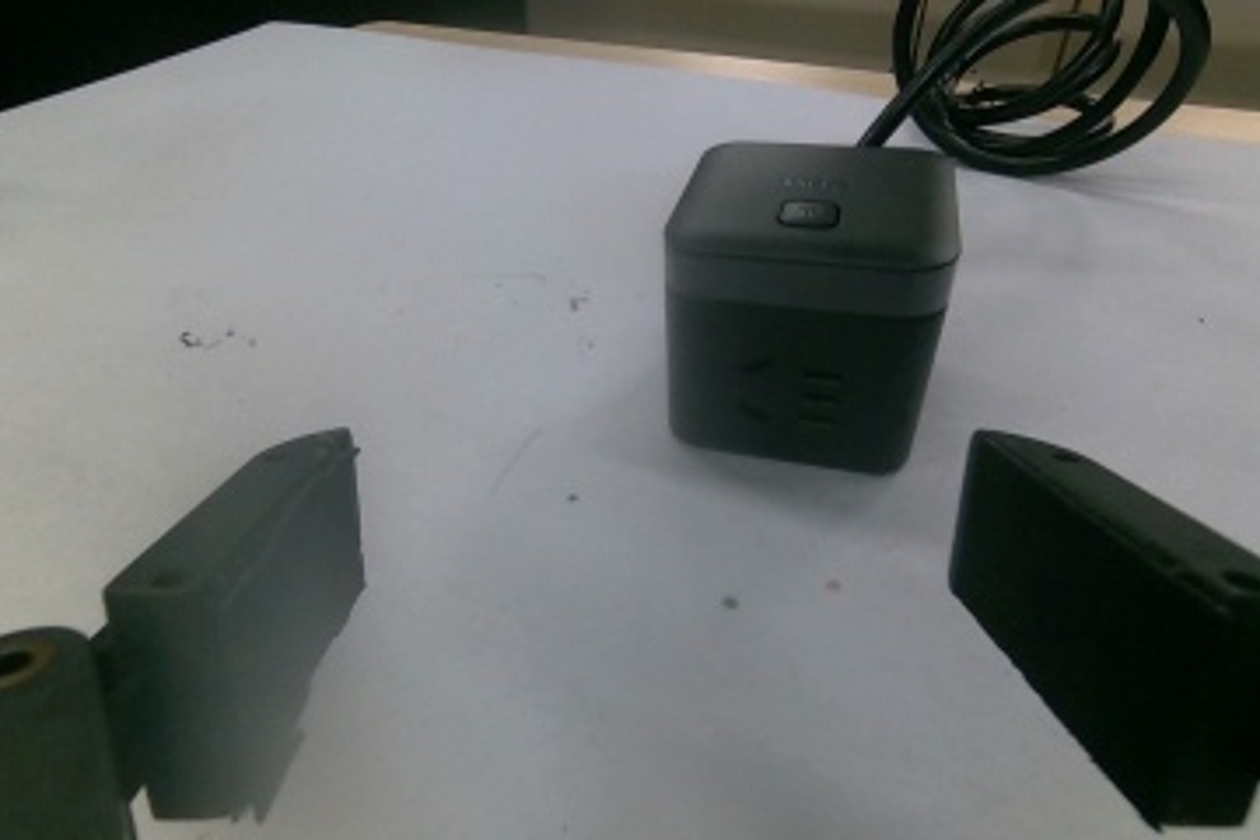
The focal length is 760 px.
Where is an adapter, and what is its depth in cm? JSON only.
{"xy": [813, 232], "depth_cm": 15.5}
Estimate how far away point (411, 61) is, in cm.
48.3
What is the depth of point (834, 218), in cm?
15.7
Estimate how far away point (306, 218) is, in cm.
31.9
